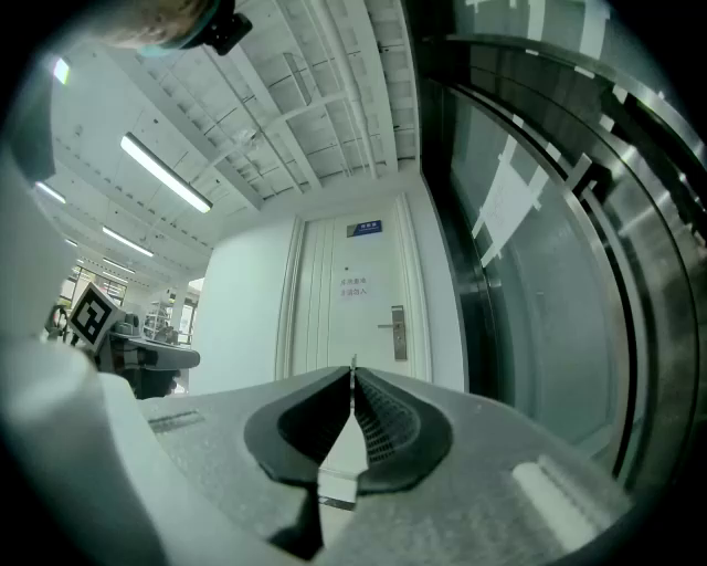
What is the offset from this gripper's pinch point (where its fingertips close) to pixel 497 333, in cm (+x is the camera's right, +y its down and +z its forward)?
(69.6, 19.5, 53.4)

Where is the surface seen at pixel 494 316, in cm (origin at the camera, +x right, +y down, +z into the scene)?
(68.5, 17.1, 67.0)

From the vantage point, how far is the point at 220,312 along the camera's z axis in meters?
1.451

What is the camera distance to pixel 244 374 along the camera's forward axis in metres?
1.123

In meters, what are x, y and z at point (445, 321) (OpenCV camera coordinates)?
(0.529, 0.229, 0.889)

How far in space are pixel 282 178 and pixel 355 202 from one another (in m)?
1.037

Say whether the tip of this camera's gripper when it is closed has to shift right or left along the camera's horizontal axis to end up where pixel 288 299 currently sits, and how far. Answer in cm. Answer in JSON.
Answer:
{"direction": "left", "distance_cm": 51.4}

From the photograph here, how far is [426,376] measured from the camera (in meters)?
0.802

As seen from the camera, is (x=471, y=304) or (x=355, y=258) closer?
(x=471, y=304)

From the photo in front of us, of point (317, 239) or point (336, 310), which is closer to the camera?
point (336, 310)

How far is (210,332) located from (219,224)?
1771mm

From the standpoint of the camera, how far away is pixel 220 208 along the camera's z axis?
1.989 metres

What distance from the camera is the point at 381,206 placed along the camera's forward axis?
4.386 feet

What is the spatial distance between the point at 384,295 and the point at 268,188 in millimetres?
1957

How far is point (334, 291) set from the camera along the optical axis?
3.967 feet

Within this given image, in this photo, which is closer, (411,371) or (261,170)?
(411,371)

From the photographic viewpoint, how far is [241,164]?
1.439 m

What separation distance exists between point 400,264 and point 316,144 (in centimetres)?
142.9

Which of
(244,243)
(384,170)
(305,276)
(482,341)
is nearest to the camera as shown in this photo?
(482,341)

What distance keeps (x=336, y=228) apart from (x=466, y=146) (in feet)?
3.674

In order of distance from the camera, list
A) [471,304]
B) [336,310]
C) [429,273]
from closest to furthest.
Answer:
[471,304] < [429,273] < [336,310]

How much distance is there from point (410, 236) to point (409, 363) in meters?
0.843

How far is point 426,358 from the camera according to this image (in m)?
0.836

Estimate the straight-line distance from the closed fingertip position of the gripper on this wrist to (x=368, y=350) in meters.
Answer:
0.970

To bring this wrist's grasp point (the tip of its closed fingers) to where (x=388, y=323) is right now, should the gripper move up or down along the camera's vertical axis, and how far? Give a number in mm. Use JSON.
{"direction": "down", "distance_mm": 208}

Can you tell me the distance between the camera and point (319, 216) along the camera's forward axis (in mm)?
1497

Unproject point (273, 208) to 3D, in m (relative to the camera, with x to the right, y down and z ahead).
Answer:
(-0.986, -0.890, 1.802)
